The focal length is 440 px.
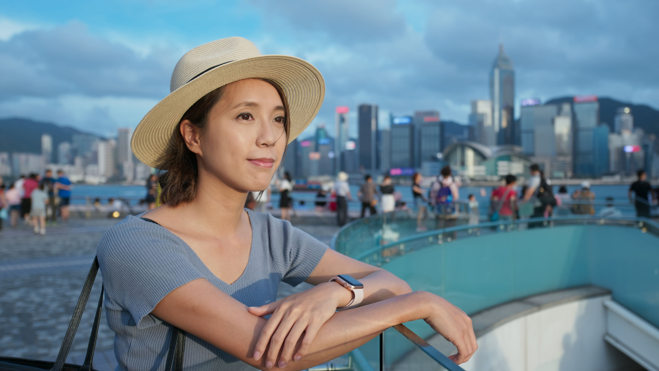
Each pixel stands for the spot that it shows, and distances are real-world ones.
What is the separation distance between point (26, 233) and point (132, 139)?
13132 millimetres

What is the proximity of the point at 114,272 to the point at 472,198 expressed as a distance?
1341cm

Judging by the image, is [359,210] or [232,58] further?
[359,210]

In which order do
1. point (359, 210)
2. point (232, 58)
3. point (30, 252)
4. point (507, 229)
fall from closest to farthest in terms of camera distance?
point (232, 58)
point (507, 229)
point (30, 252)
point (359, 210)

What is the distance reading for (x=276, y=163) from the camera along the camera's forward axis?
1337 millimetres

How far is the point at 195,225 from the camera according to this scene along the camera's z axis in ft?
4.25

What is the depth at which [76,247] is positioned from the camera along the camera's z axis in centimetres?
964

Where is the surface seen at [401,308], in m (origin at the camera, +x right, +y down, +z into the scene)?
(0.17, 0.29, 1.04)

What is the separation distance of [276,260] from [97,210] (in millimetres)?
18474

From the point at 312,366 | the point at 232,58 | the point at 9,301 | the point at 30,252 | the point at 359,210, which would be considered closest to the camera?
the point at 312,366

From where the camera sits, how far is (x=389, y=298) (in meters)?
1.14

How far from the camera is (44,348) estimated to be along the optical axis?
3.90 meters

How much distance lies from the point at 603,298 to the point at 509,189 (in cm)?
257

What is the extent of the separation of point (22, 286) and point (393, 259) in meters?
5.42

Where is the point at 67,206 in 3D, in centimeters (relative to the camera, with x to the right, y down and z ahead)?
(-894, 72, 1517)

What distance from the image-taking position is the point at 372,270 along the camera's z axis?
4.92 ft

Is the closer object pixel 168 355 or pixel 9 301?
pixel 168 355

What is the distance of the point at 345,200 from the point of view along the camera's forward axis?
12922 millimetres

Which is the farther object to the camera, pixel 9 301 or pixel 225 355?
pixel 9 301

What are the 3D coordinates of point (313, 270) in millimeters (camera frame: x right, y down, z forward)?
(-54, 294, 1530)

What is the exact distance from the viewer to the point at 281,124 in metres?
1.41

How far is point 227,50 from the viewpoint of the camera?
127cm

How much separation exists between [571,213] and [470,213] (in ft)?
7.66
